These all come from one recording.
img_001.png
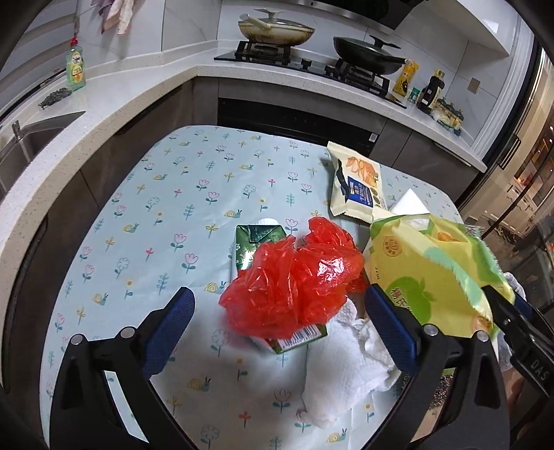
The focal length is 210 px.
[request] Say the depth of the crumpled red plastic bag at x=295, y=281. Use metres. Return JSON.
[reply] {"answer_m": 0.115}
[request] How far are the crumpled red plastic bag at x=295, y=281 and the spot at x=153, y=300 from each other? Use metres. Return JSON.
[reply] {"answer_m": 0.153}
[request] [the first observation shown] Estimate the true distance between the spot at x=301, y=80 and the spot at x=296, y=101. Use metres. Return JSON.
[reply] {"answer_m": 0.081}
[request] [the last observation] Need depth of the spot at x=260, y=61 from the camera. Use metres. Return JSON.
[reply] {"answer_m": 0.607}
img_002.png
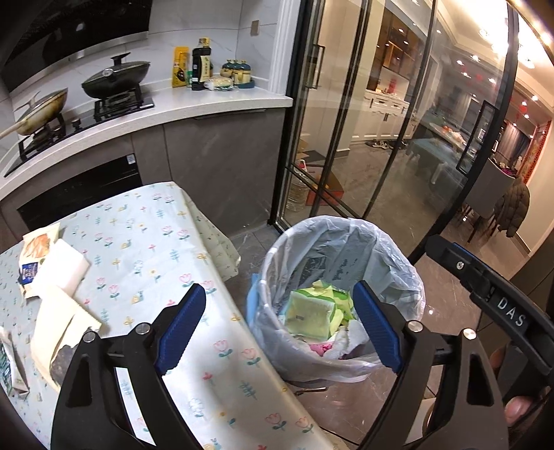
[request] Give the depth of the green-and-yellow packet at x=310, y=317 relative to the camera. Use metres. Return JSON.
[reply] {"answer_m": 0.334}
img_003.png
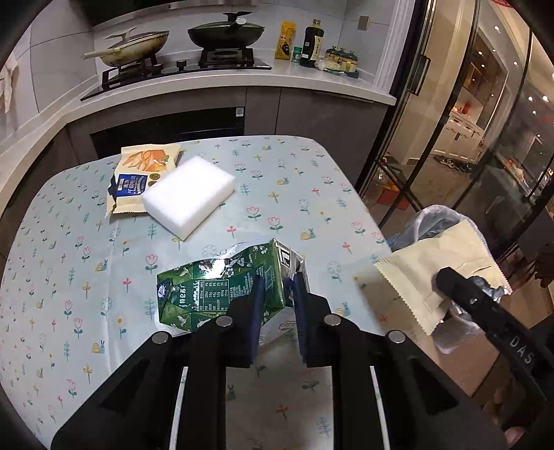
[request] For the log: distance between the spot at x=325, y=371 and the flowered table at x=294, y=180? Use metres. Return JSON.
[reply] {"answer_m": 0.254}
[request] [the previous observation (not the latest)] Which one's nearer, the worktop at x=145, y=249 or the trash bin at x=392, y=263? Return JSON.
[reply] {"answer": "worktop"}
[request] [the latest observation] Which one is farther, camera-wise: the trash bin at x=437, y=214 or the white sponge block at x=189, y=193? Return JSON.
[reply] {"answer": "trash bin"}
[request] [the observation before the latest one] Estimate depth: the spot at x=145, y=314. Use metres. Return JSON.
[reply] {"answer_m": 0.203}
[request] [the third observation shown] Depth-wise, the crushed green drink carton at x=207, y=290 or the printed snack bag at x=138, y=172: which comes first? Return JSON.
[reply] {"answer": "crushed green drink carton"}
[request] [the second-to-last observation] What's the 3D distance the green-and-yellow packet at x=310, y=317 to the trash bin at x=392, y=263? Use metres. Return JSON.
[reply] {"answer_m": 0.165}
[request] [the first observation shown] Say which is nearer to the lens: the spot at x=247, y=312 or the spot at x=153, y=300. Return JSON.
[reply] {"answer": "spot at x=247, y=312"}
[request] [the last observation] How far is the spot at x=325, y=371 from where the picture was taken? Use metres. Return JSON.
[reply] {"answer_m": 0.155}
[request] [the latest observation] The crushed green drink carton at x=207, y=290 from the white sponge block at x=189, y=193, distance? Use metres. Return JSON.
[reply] {"answer_m": 0.130}
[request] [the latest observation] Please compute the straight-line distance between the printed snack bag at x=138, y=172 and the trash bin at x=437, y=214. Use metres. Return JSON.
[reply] {"answer_m": 0.516}
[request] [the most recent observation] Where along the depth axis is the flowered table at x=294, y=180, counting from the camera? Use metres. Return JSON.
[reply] {"answer_m": 0.314}
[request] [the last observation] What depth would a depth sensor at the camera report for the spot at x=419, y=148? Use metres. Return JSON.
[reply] {"answer_m": 1.827}
